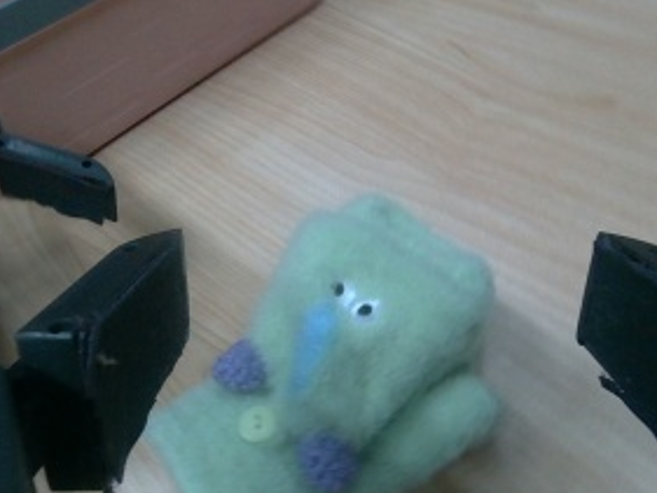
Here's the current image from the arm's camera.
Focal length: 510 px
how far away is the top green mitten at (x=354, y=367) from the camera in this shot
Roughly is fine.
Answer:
About 14 cm
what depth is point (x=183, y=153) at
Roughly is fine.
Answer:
About 27 cm
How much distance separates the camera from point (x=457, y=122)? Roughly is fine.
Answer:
About 26 cm
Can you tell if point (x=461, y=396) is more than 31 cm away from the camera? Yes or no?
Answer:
No
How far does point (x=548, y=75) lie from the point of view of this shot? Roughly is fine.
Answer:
About 27 cm
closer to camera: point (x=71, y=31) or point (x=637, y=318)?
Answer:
Point (x=637, y=318)
